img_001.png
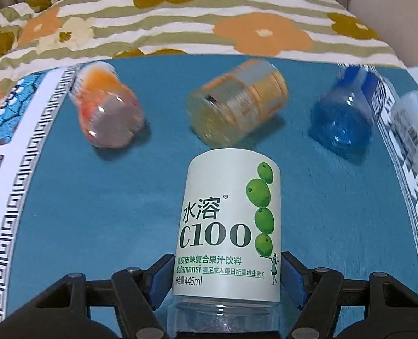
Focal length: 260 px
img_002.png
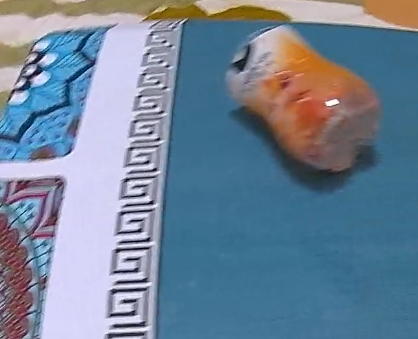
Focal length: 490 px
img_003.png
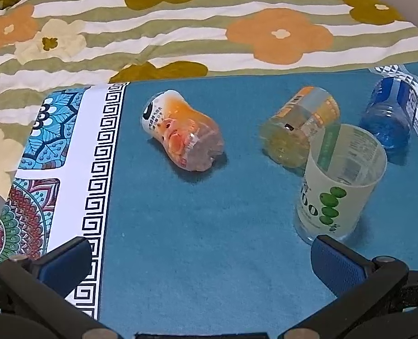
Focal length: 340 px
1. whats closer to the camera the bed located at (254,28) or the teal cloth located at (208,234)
the teal cloth
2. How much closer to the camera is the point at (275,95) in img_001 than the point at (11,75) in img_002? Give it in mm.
464 mm
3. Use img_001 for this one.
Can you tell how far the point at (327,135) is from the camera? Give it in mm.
240 mm
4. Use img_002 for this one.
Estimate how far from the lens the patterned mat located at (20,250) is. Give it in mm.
272 mm
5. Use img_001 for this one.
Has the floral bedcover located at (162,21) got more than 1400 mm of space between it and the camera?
no
